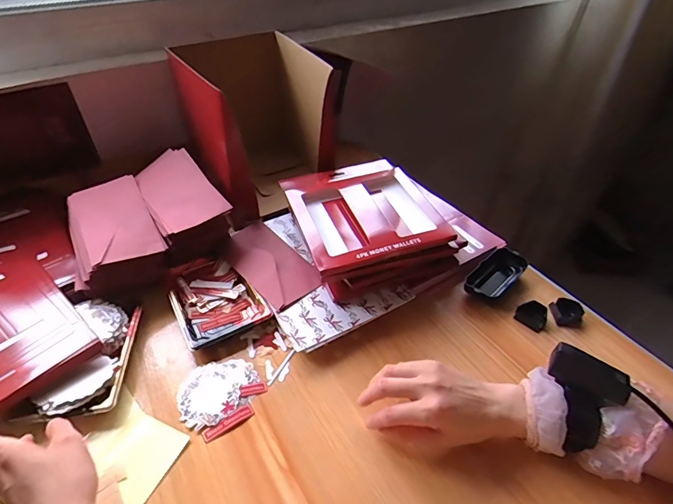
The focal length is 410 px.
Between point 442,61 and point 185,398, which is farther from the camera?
point 442,61

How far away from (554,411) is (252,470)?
30.5 cm

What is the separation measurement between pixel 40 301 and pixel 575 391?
0.642 m

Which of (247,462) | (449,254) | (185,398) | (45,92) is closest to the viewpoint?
(247,462)

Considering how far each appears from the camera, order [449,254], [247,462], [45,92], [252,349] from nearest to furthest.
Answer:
[247,462] < [252,349] < [449,254] < [45,92]

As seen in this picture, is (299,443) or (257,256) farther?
(257,256)

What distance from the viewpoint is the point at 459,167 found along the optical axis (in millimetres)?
1507

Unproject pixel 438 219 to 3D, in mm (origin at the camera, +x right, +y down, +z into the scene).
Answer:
(144, -46, 577)

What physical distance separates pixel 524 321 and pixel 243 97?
65.2cm

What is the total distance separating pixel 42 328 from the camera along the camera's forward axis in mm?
500

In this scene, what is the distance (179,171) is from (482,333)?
531mm

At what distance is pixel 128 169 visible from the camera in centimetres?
78.8

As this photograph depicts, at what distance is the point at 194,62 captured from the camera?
0.767m

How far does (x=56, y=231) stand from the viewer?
2.157 ft

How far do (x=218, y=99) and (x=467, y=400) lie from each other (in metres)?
0.497

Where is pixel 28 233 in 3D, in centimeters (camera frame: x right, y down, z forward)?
(-49.8, -3.0, 65.7)

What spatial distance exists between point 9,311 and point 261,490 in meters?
0.398

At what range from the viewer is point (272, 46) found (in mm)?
771

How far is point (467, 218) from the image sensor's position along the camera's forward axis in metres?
0.700

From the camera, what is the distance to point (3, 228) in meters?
0.664

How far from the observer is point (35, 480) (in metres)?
0.319

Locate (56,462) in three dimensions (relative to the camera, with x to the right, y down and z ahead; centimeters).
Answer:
(-23.0, 17.2, 33.3)

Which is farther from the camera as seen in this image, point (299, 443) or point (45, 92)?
point (45, 92)
